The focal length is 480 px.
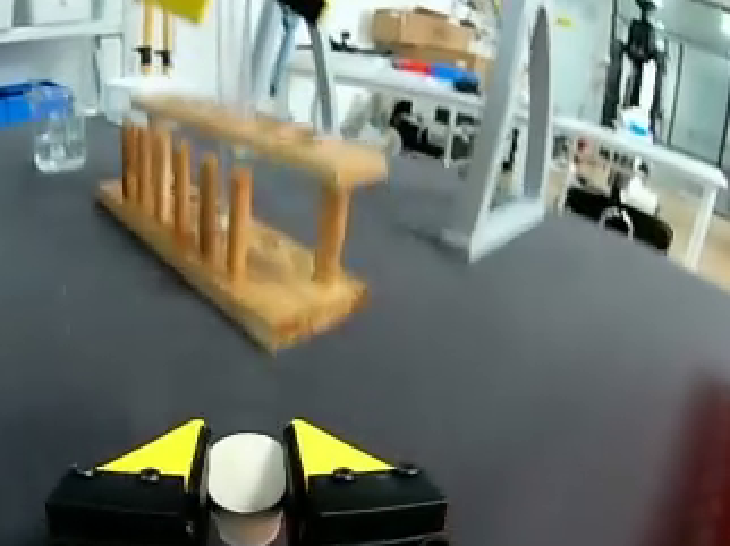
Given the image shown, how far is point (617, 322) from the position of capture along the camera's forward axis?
28.6 cm

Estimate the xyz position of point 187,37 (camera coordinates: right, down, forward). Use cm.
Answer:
(-93.6, -132.5, 229.9)

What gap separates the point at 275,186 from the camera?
441mm

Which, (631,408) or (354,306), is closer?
(631,408)

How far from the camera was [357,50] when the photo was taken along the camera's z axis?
2353 mm

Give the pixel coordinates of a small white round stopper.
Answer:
[248, 474]

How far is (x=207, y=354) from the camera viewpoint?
207mm

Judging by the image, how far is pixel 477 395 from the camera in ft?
0.684

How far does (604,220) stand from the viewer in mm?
1160

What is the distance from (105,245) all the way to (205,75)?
2.574 m

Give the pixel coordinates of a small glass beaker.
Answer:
[53,139]

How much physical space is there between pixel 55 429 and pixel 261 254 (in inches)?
6.26

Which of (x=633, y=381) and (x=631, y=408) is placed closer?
(x=631, y=408)

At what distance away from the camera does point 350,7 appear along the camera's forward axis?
10.303 feet

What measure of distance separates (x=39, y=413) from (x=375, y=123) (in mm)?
3365

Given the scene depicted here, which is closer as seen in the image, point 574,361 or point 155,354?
point 155,354

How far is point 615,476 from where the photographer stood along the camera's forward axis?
0.551ft

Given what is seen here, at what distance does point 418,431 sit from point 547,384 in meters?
0.079

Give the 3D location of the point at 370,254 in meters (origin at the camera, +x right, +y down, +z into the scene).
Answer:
(0.004, -0.012, 0.329)
